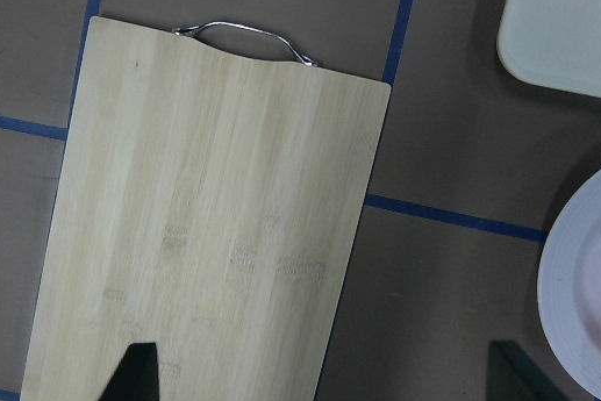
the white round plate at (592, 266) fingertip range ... 14 inches
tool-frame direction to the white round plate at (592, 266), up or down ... down
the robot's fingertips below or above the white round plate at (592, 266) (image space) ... below
